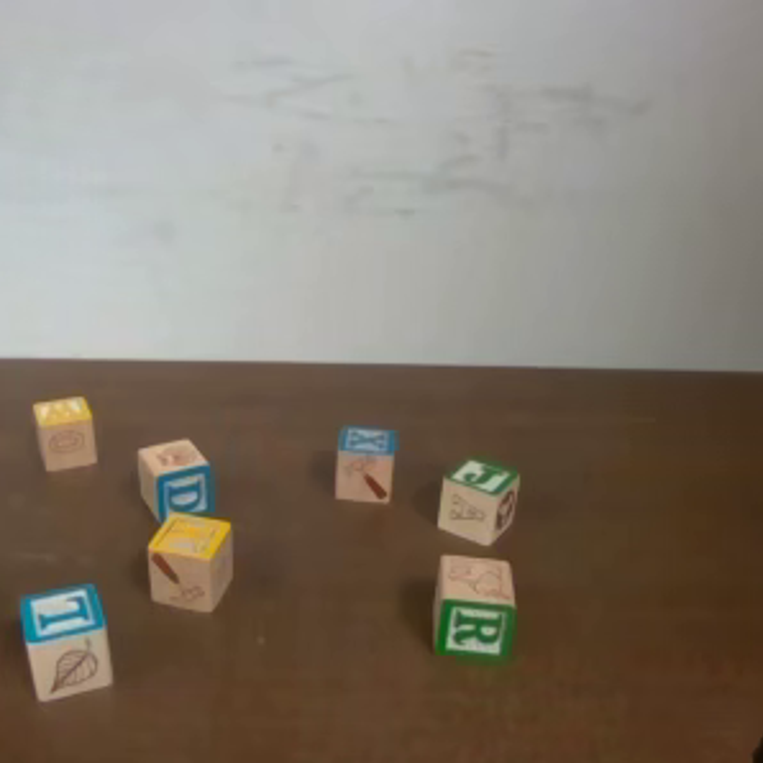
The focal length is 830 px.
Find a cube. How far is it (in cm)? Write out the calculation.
Pixel: (193, 549)
Opposite edges: (190, 515), (190, 608)
Size in pixels = 608 - 515 = 93 px
Actual size ≈ 4.1 cm
Distance from the camera = focal length · actual size / size in pixels = 830 · 4.1 / 93 = 36.6 cm
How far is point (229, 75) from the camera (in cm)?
53.3
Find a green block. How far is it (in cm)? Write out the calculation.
Pixel: (477, 626)
Opposite edges: (439, 626), (513, 634)
Size in pixels = √((513 - 439)² + (634 - 626)²) = 74 px
Actual size ≈ 3.0 cm
Distance from the camera = focal length · actual size / size in pixels = 830 · 3.0 / 74 = 33.6 cm
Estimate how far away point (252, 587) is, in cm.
39.2
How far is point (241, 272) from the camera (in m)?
0.598
